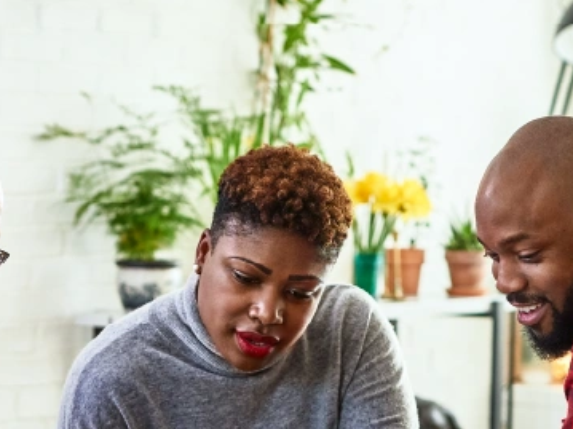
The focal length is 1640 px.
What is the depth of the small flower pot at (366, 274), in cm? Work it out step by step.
Endpoints: (376, 250), (371, 296)
Real span ≈ 13.8 cm
Apparent span = √((376 - 371)² + (296 - 250)²) = 46 px
Distance = focal length × real span / apparent span = 1640 × 13.8 / 46 = 492.0 cm
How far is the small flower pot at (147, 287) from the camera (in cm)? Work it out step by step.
Endpoints: (116, 280), (180, 280)
Real span ≈ 17.4 cm
Apparent span = 180 - 116 = 64 px
Distance = focal length × real span / apparent span = 1640 × 17.4 / 64 = 445.9 cm
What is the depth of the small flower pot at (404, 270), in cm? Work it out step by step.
Endpoints: (404, 247), (404, 299)
Real span ≈ 16.2 cm
Apparent span = 299 - 247 = 52 px
Distance = focal length × real span / apparent span = 1640 × 16.2 / 52 = 510.9 cm
